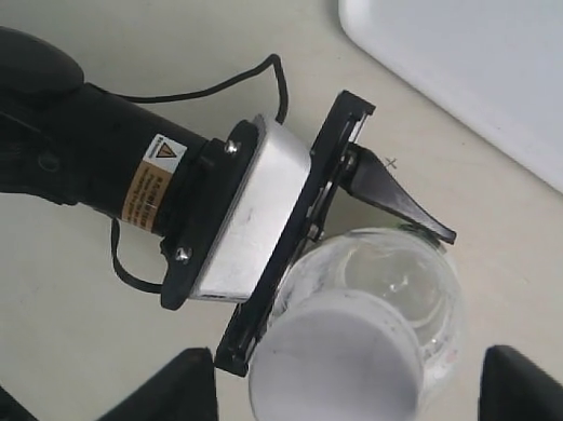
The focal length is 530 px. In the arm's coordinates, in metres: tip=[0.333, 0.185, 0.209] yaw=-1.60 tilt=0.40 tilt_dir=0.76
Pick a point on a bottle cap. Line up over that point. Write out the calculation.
Bottle cap: pixel (334, 394)
Spot straight below the gripper: (351, 388)
Offset right in the image ≈ -0.003 m
Offset up in the image ≈ 0.000 m
Image right, in the arm's axes = (cos(yaw), sin(yaw)) = (cos(-1.60), sin(-1.60)) = (-0.029, -1.000)
Image up, in the arm's axes = (-sin(yaw), cos(yaw)) = (1.000, -0.029)
Move = offset right × image right + offset up × image up = -0.003 × (-0.029, -1.000) + 0.000 × (1.000, -0.029) = (0.000, 0.003) m
Target = tip + move = (0.333, 0.185) + (0.000, 0.003) = (0.333, 0.188) m
Length of the move = √(0.000² + 0.003²) = 0.003 m
Lined up before the move (within 0.02 m)? 0.003 < 0.02, so yes
